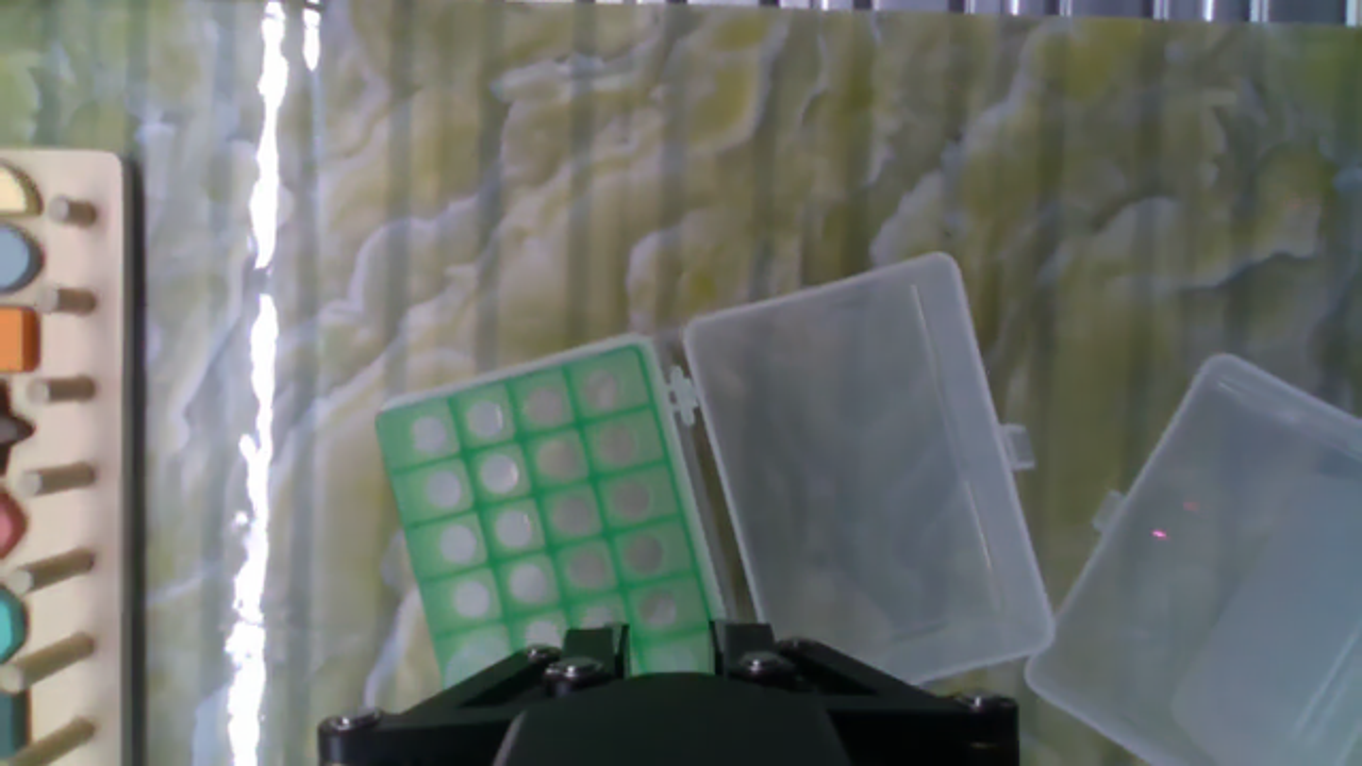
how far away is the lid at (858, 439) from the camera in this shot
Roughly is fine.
0.41 m
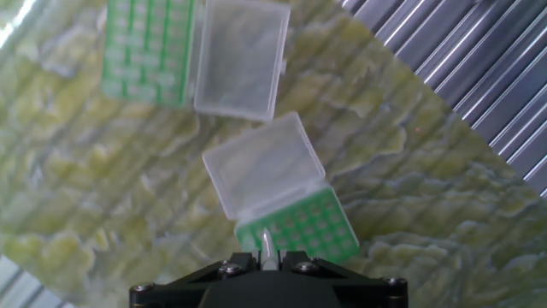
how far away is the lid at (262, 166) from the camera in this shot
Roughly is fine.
0.57 m
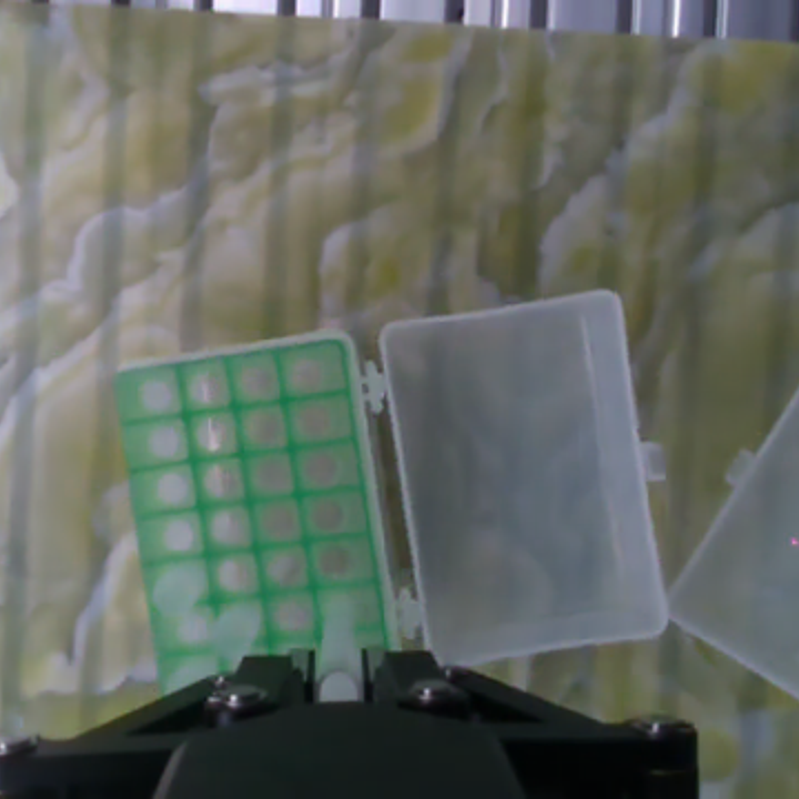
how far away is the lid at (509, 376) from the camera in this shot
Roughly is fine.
0.48 m
